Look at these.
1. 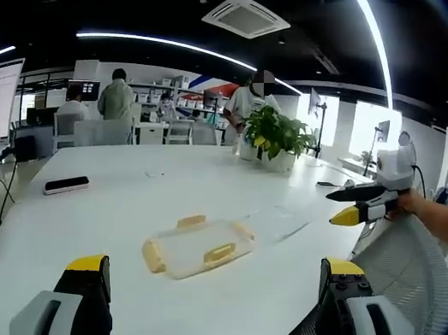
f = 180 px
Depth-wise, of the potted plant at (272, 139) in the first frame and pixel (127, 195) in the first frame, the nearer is pixel (127, 195) in the first frame.
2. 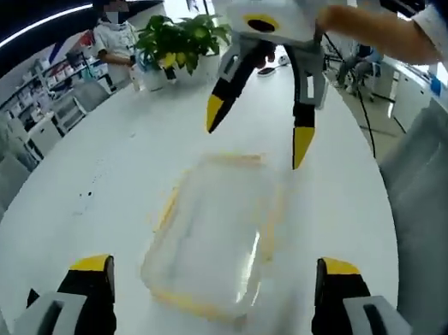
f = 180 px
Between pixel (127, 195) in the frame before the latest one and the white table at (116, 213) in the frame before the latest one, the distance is 8.8cm.
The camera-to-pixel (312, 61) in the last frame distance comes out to 13.4cm.
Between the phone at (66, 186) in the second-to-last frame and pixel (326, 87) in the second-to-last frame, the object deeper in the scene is pixel (326, 87) in the second-to-last frame.
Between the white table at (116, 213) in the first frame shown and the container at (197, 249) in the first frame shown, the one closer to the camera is the container.
